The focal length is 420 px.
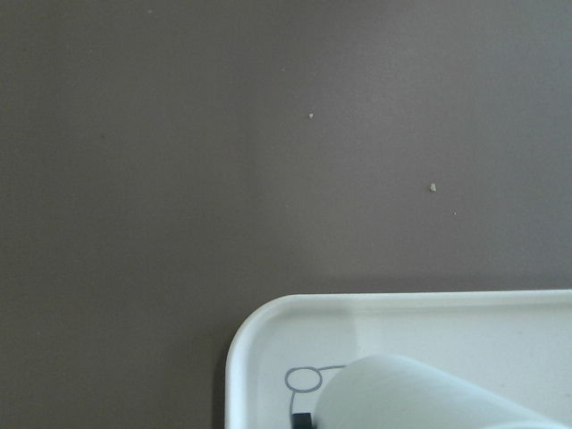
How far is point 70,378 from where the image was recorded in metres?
0.195

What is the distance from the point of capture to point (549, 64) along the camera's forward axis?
26.2 cm

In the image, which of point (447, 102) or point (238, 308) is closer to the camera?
point (238, 308)

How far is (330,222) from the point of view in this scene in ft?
0.740

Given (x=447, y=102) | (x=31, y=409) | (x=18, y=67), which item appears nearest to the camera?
(x=31, y=409)

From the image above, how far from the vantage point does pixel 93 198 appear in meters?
0.210

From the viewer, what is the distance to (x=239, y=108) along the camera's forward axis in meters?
0.228

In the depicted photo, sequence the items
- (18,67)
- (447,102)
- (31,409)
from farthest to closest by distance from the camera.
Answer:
1. (447,102)
2. (18,67)
3. (31,409)

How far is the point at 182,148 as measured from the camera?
22.0 centimetres

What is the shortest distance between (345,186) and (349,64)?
73 millimetres

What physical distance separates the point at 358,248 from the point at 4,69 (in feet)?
0.681

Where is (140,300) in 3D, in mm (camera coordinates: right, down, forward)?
(-72, 41, 205)

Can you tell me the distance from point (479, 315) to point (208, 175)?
165 mm

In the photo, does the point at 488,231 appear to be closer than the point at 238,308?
No

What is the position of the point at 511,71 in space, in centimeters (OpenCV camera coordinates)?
(14.0, -9.1, 25.7)

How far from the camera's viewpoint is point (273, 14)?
9.46 inches

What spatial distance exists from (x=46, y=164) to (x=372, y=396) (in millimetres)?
191

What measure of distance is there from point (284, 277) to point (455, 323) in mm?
96

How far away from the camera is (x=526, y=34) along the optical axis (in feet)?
0.864

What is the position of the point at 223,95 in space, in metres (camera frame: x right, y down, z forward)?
(-0.034, -0.067, 0.228)

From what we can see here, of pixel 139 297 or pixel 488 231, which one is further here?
pixel 488 231

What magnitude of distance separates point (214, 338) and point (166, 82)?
0.137 meters

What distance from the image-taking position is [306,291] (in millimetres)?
218
